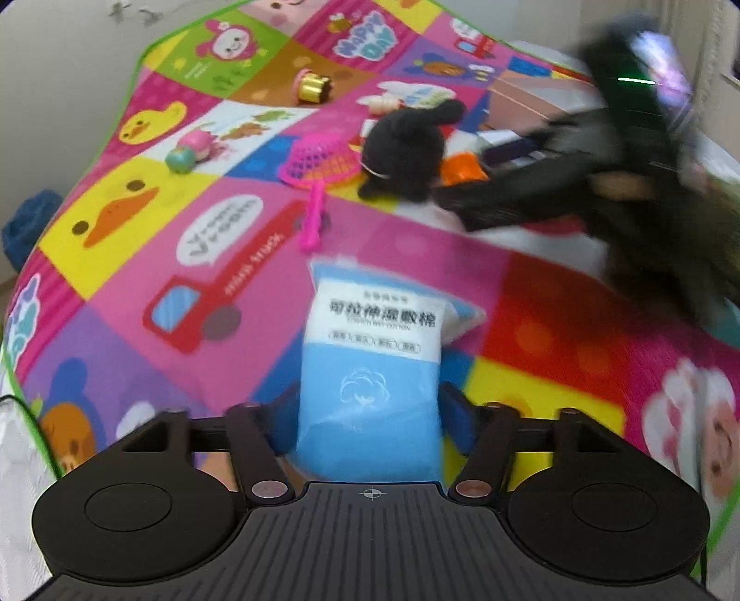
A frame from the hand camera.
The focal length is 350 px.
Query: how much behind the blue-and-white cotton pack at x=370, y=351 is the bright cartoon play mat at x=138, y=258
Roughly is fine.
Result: 0.14 m
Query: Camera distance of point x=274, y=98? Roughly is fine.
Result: 0.48 m
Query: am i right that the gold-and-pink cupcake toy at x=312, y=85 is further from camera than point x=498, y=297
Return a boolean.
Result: true
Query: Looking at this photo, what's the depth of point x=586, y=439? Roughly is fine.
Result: 0.08 m
